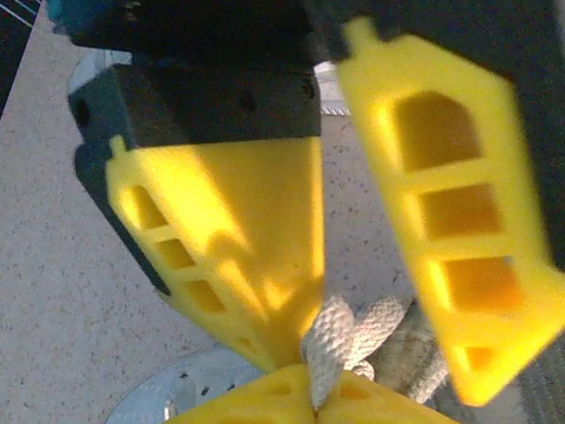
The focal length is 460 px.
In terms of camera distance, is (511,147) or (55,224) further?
(55,224)

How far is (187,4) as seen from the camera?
0.260 ft

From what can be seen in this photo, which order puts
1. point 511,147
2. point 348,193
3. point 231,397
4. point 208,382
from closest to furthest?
point 511,147 → point 231,397 → point 208,382 → point 348,193

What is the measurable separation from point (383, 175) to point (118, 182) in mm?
58

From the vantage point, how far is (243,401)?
75 millimetres

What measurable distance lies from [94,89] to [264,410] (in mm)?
68

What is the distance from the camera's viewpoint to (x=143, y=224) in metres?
0.100

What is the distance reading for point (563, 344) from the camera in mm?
156

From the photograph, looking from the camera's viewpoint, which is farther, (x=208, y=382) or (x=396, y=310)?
(x=208, y=382)

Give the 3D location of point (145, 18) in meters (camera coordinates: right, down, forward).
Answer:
(-0.023, -0.033, 0.081)

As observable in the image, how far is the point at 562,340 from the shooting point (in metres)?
0.157

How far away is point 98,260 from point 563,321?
1.085ft

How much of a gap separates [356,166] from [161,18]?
0.594 feet

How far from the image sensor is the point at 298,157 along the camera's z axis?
11.9 cm

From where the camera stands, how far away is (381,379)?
101 mm

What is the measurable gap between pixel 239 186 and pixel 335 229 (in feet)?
0.485

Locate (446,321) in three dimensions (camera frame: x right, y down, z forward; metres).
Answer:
(0.025, 0.017, 0.068)

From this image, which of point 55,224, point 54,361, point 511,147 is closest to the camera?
point 511,147

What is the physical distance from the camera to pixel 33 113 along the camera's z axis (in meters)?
0.480

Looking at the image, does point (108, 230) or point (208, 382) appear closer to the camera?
point (208, 382)

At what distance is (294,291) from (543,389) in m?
0.109

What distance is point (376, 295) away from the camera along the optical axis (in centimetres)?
21.9

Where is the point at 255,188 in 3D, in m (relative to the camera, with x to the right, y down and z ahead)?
(-0.006, -0.005, 0.106)
